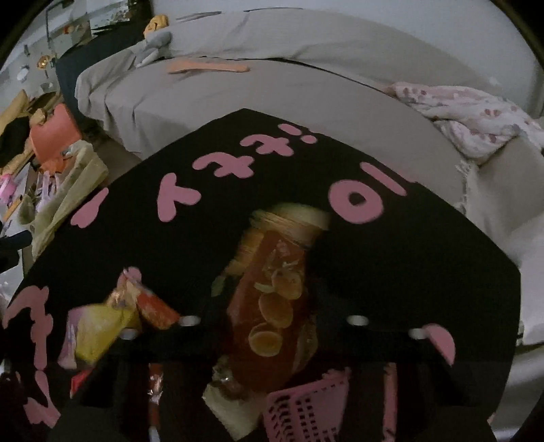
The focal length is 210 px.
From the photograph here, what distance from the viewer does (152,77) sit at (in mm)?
680

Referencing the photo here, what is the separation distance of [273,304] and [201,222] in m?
0.11

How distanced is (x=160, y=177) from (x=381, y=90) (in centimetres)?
73.4

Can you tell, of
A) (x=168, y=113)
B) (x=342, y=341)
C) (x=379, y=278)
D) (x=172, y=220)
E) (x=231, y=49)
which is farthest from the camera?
(x=231, y=49)

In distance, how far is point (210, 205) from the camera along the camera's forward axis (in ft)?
0.64

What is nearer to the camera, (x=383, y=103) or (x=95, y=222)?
(x=95, y=222)

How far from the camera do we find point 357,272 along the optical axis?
15.0 cm

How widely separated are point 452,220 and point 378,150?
0.623 feet

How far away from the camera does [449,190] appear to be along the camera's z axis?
0.28 meters

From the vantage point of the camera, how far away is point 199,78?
570 millimetres

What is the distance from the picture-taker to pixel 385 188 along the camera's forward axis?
20.5cm

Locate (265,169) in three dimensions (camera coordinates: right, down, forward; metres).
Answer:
(-0.007, -0.065, 0.223)

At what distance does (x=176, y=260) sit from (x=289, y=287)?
0.10m

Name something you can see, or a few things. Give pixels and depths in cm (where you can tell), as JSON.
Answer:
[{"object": "pink basket", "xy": [306, 408]}, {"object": "red snack packet", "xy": [272, 306], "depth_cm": 10.2}, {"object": "black table", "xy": [425, 272], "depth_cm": 14.5}]

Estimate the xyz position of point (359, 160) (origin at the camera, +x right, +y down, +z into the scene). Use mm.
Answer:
(107, -84, 235)

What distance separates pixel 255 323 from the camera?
9.4cm

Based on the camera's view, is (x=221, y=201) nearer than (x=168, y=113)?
Yes

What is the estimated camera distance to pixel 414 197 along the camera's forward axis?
198mm
